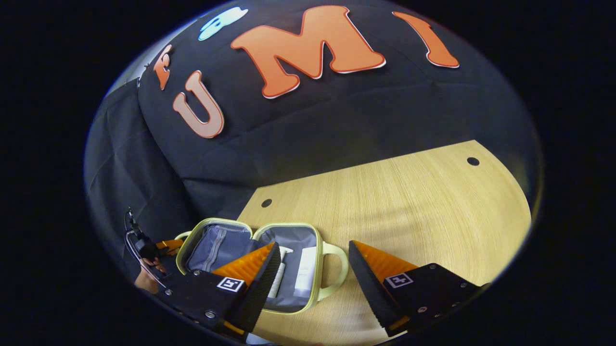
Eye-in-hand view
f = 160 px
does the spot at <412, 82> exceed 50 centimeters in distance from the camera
no
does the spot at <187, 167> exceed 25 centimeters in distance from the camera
yes
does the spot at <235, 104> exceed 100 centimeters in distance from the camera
no
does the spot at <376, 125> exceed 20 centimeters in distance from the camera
yes
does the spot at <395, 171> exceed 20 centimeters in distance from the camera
yes
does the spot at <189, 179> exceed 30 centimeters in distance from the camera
yes
